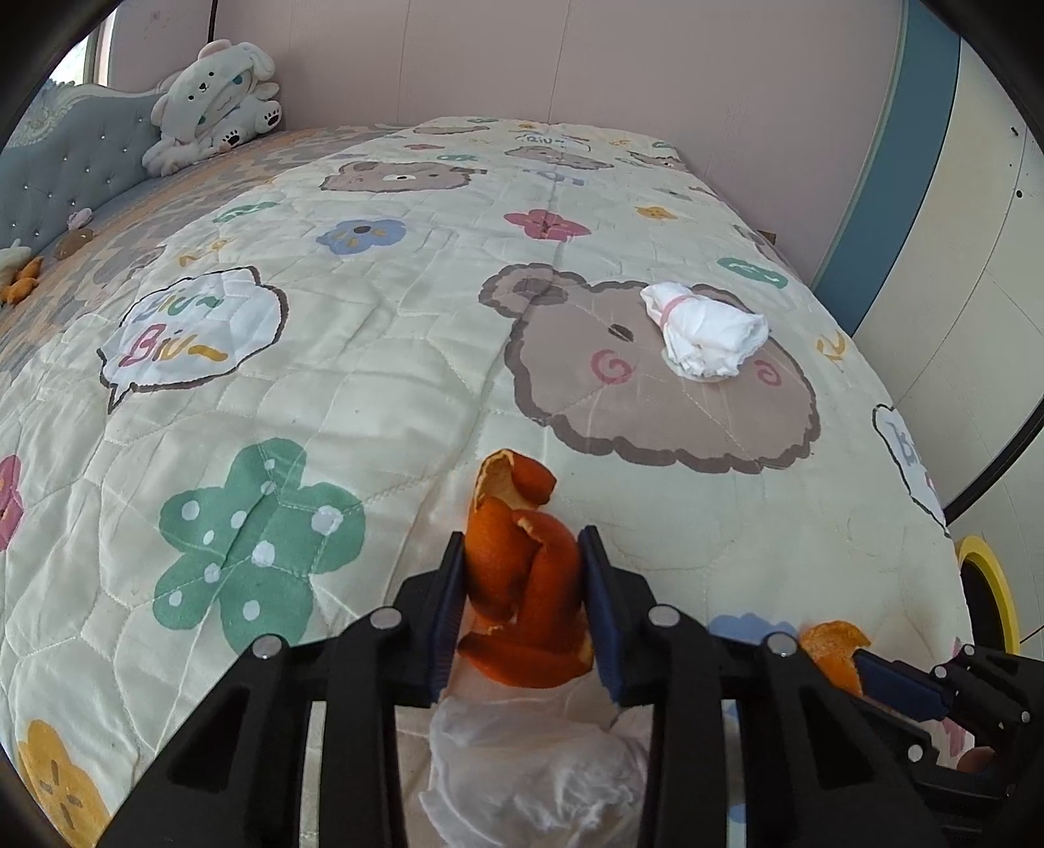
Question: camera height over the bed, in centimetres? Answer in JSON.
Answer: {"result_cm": 12.7}

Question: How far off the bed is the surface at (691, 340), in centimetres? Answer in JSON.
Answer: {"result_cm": 2.0}

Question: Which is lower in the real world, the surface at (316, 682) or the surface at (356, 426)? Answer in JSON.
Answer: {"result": "surface at (356, 426)"}

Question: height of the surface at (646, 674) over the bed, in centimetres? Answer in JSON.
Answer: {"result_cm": 5.3}

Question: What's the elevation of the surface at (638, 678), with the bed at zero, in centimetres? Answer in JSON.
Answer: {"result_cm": 5.3}

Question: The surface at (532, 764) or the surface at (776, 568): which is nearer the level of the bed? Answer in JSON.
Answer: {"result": "surface at (776, 568)"}

